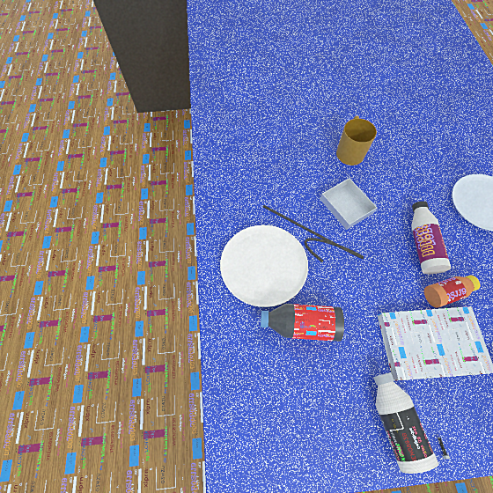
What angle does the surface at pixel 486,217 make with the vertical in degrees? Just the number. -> 90
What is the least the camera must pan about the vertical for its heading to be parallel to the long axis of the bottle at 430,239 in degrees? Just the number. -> 1
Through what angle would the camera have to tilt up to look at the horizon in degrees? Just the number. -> 65
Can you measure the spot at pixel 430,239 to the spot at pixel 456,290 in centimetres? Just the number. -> 11
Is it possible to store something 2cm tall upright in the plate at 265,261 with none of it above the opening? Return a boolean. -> false
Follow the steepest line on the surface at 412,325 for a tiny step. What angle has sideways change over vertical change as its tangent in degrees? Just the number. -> 90
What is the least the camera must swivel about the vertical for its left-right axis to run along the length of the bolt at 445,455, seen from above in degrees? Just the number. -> 80
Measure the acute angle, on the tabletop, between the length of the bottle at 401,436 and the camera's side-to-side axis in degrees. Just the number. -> 76
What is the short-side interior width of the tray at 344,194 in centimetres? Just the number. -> 8
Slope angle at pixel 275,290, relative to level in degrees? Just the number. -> 0
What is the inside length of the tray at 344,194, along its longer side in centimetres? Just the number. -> 9
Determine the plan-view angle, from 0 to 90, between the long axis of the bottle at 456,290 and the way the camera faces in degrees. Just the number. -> 73
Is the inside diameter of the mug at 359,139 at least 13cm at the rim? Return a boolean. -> false
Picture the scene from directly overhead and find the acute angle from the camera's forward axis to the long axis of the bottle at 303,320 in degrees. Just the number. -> 85
